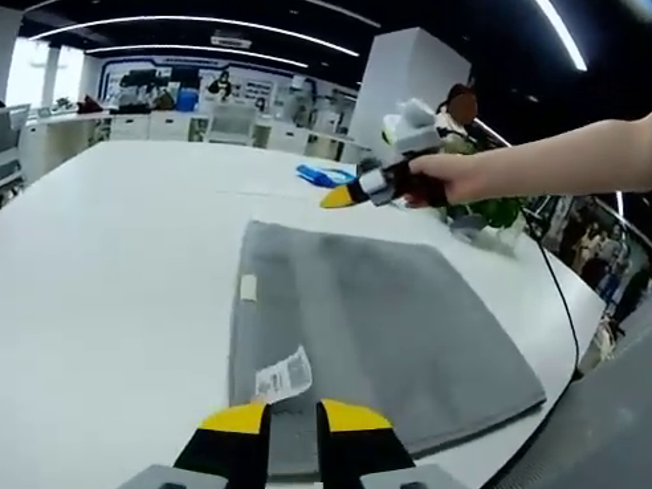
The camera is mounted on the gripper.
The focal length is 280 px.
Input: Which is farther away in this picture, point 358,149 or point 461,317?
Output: Point 358,149.
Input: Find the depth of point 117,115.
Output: 191.5cm.
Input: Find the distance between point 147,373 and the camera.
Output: 15.5cm.
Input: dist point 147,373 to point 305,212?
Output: 41.4cm.
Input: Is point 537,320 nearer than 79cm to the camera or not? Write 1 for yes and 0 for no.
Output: 1
